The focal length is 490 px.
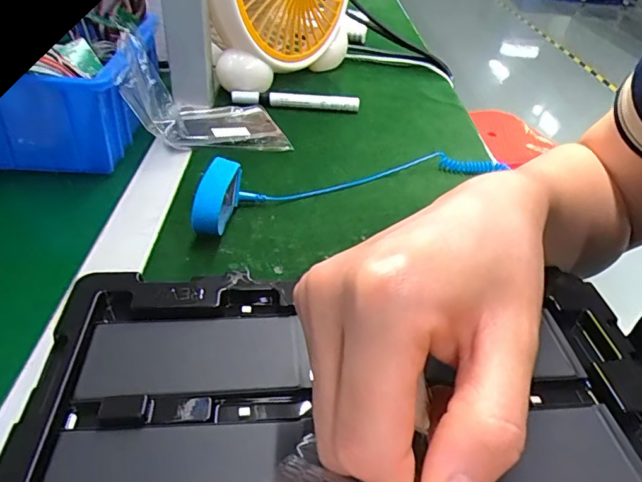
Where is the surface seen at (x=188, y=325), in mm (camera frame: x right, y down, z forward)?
(-65, 42, 240)

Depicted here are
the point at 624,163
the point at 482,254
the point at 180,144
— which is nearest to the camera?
the point at 482,254

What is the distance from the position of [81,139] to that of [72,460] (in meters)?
0.29

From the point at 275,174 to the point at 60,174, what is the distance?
0.18 meters

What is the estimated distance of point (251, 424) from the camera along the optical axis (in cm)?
19.9

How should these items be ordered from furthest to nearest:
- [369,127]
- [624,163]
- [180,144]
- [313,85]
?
[313,85] → [369,127] → [180,144] → [624,163]

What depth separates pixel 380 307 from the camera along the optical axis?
12.9cm

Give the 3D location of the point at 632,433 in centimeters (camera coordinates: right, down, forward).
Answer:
(13.1, 8.1, 20.6)

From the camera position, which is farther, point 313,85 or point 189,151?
point 313,85

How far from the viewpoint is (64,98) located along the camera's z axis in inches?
14.59

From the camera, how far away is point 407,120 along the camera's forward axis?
1.826 feet

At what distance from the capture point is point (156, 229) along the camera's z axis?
36.0 centimetres

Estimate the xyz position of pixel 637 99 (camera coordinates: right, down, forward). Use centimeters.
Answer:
(18.3, -8.1, 28.3)

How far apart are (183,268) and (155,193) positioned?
0.10 metres

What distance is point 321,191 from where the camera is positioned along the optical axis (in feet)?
1.38

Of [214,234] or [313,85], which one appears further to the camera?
[313,85]

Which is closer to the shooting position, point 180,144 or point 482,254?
point 482,254

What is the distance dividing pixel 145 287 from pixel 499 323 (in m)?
0.18

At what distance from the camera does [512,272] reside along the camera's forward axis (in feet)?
0.50

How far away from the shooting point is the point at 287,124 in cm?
52.7

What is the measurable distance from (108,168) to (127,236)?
0.10 meters

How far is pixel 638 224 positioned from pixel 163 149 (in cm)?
37.8

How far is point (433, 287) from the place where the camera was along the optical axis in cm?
13.3
